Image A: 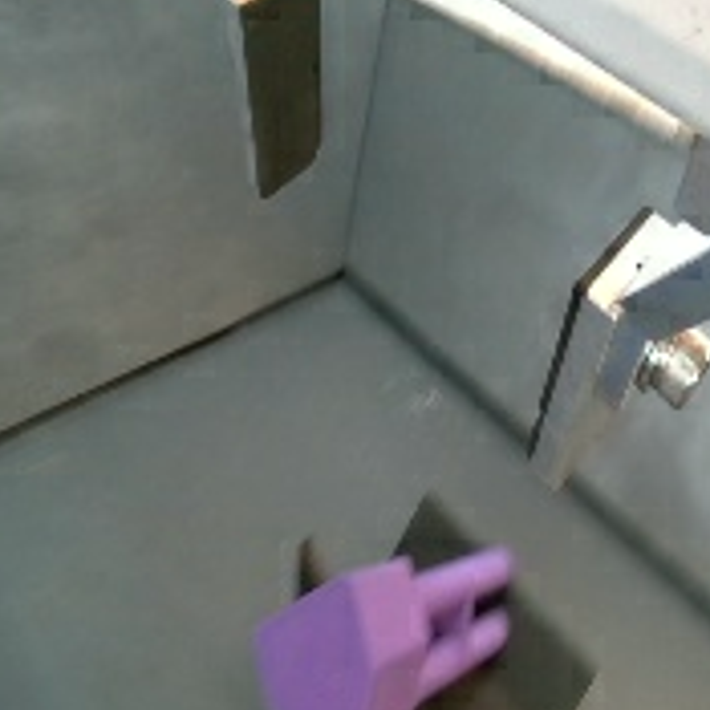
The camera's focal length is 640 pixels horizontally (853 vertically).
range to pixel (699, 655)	38 centimeters
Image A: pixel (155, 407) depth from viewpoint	45 centimeters
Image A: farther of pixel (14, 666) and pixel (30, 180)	pixel (30, 180)
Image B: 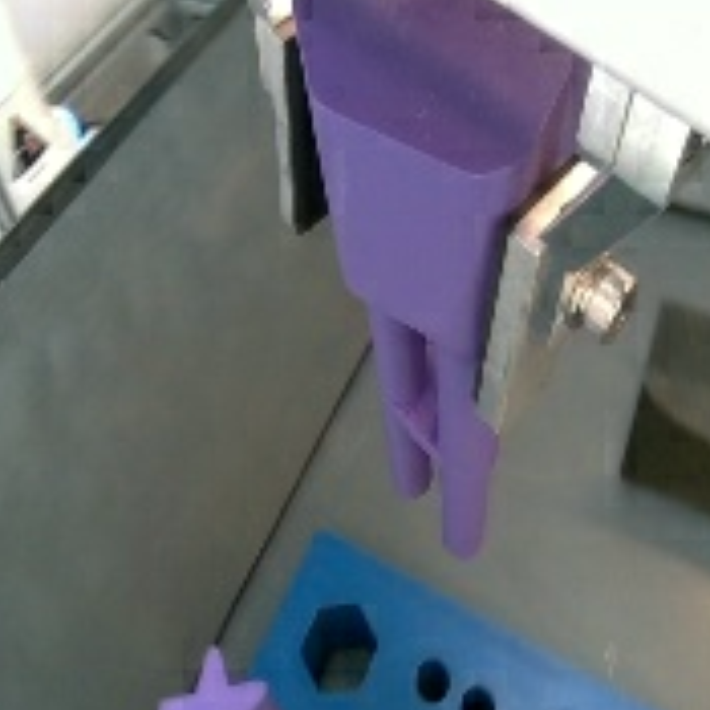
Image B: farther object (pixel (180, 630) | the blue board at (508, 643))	pixel (180, 630)
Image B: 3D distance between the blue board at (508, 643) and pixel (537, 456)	14 centimeters
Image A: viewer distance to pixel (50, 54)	45 centimeters
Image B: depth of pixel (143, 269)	43 centimeters
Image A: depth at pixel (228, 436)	44 centimeters
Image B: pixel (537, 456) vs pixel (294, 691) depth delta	12 centimeters
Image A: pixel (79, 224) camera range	45 centimeters
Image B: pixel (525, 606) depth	40 centimeters
